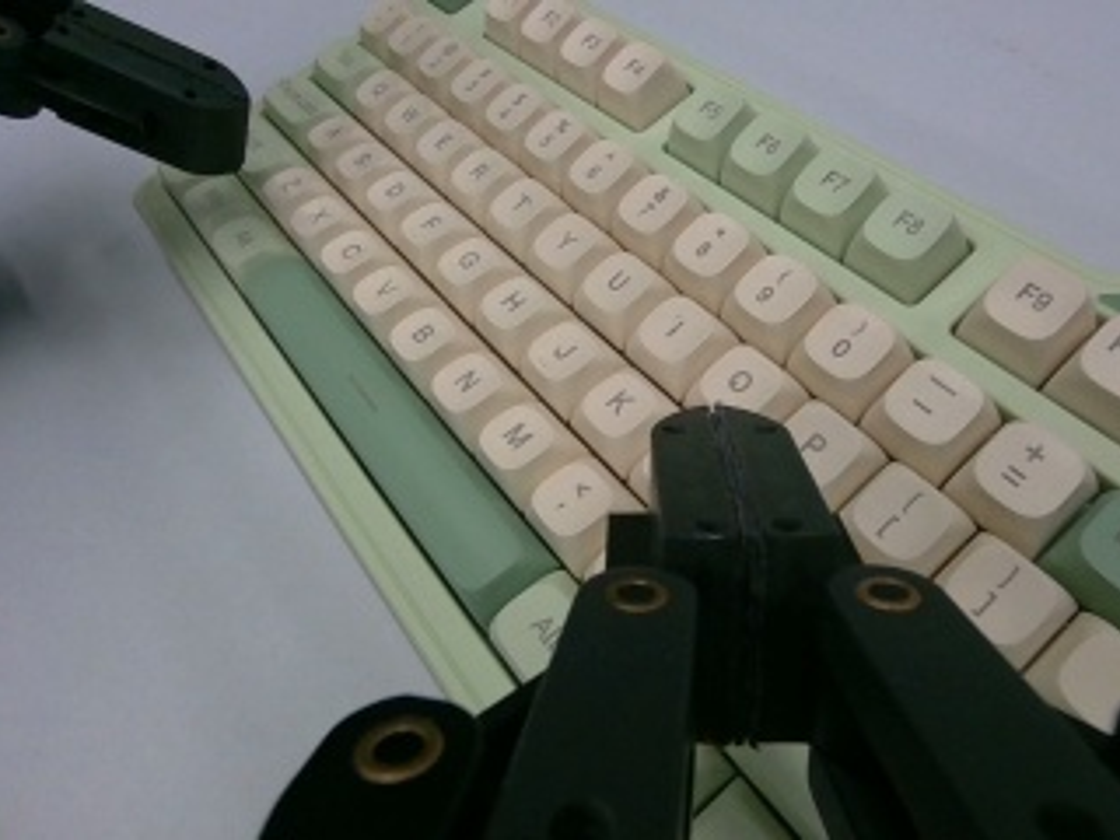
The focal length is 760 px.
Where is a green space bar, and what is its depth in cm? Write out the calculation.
Pixel: (484, 551)
Opposite edges: (359, 453), (422, 402)
Apparent size = √((422 − 359)² + (453 − 402)²) = 81 px
Actual size ≈ 1.6 cm
Distance = focal length × actual size ÷ apparent size = 760 × 1.6 ÷ 81 = 15.0 cm
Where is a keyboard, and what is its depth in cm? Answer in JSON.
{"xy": [537, 243], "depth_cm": 17.6}
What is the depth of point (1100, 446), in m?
0.127
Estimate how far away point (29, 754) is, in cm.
16.4
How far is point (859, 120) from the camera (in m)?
0.223
